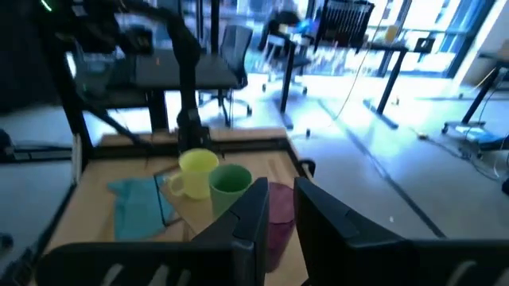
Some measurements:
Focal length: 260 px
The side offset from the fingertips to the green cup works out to 7.2 centimetres to the left.
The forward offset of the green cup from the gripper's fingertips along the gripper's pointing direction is 38.8 centimetres.
